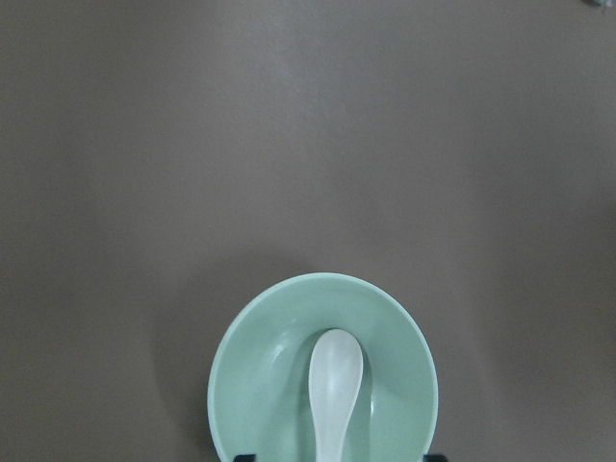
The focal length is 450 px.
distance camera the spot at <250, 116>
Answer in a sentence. I'd say 0.335 metres.
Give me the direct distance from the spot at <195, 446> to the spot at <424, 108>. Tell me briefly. About 0.306 metres, straight-line.
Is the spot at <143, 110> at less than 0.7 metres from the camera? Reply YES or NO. YES
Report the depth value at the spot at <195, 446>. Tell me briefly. Somewhere near 0.280 metres.
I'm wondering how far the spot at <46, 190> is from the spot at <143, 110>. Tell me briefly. Estimated: 0.084 metres.
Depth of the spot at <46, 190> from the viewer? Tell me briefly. Close to 0.290 metres.
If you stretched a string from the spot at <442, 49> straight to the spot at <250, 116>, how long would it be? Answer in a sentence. That's roughly 0.185 metres.
